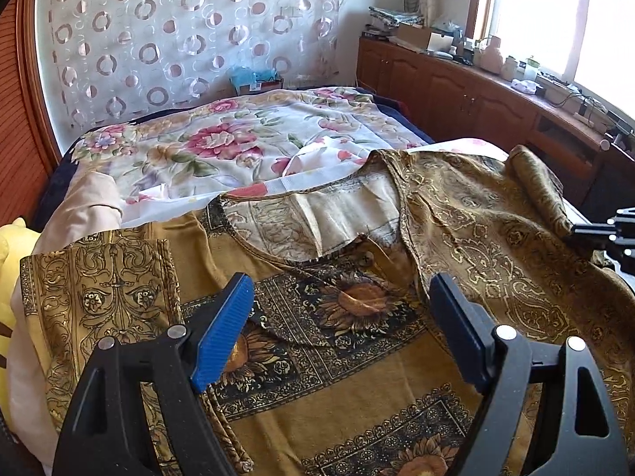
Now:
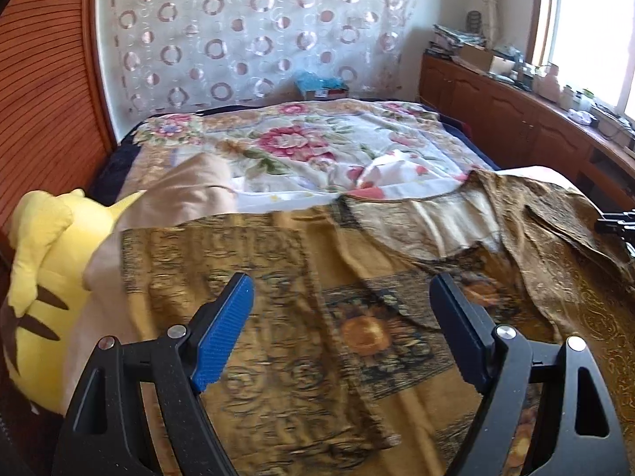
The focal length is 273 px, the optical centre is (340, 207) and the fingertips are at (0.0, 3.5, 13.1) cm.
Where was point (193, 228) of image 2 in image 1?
[73, 250]
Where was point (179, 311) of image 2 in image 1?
[60, 330]
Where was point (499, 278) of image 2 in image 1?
[391, 277]
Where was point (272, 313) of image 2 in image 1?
[138, 329]
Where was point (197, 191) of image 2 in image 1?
[81, 212]
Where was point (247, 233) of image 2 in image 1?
[116, 249]
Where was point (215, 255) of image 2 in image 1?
[88, 275]
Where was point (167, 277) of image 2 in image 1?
[54, 299]
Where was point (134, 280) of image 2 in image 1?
[30, 303]
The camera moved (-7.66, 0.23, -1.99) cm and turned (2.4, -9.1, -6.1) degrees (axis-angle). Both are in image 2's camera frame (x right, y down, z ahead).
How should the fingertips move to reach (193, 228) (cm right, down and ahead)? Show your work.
In image 1: (73, 250)
Lens distortion: too large to triangulate
Depth by eye ≈ 17.9 cm
Right of the camera ≈ -10.8 cm
Down from the camera ≈ 1.5 cm
Offset = (right, down, depth) - fingertips = (-10.8, 1.5, 17.9) - (0.0, 3.5, 13.1) = (-10.8, -2.0, 4.8) cm
Would the fingertips close on that exact spot? no
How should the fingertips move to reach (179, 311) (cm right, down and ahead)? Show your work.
In image 1: (60, 330)
Lens distortion: too large to triangulate
Depth by eye ≈ 13.8 cm
Right of the camera ≈ -10.0 cm
Down from the camera ≈ 6.4 cm
Offset = (right, down, depth) - fingertips = (-10.0, 6.4, 13.8) - (0.0, 3.5, 13.1) = (-10.0, 2.9, 0.7) cm
Would the fingertips close on that exact spot? no
